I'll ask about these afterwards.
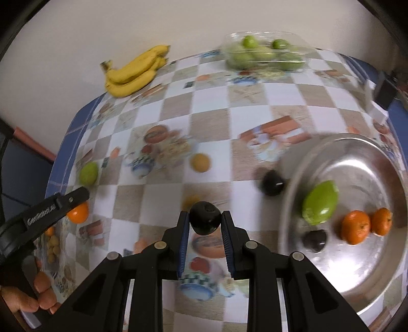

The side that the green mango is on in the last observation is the right.
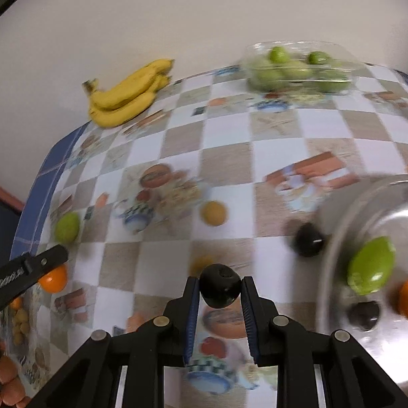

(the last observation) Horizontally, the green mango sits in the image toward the right.
